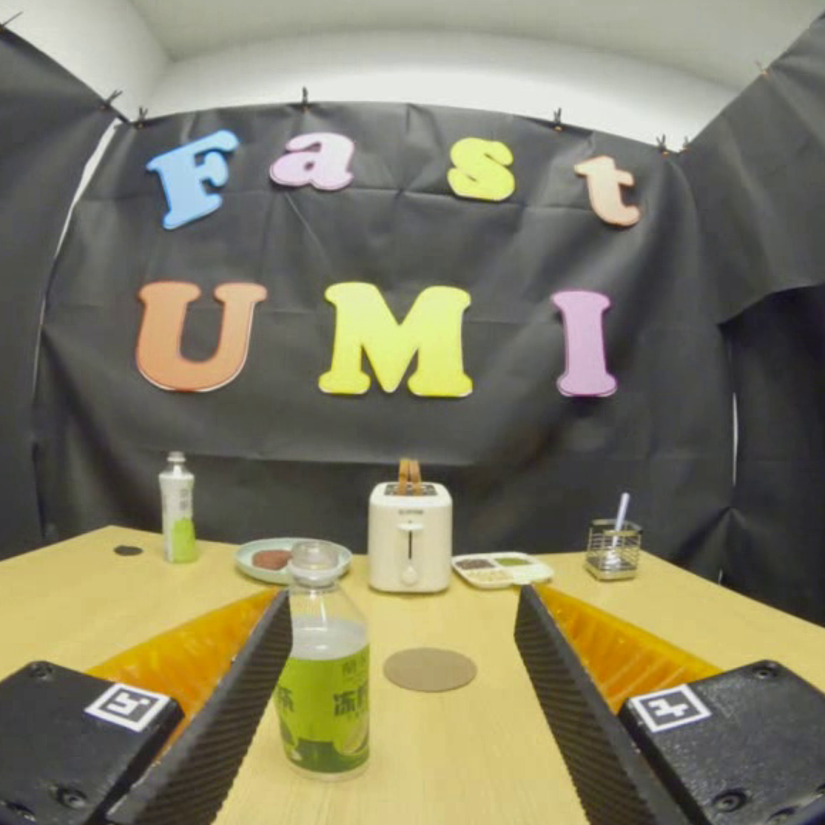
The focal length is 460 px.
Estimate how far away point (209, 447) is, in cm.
89.5
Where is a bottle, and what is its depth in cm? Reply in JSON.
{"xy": [325, 666], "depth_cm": 18.7}
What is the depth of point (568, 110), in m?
1.109
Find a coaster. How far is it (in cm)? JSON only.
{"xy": [430, 669], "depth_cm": 38.5}
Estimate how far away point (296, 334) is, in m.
0.972
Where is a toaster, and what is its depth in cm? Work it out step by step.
Pixel: (410, 536)
Opposite edges: (369, 537), (450, 537)
Apparent span = 450 - 369 = 81 px
True span: about 11.6 cm
Depth = focal length * true span / apparent span = 460 * 11.6 / 81 = 65.9 cm
